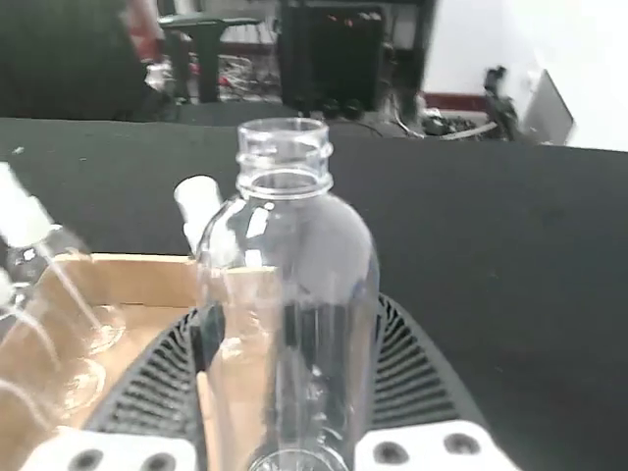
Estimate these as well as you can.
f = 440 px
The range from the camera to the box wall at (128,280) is 0.30 meters.
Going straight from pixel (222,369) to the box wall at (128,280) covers 0.19 meters.
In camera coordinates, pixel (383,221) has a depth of 0.36 meters.
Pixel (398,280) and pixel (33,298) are 0.23 meters apart.
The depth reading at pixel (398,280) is 0.33 meters.
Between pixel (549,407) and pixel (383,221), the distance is 0.17 meters.
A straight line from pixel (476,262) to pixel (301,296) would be 0.25 meters long.
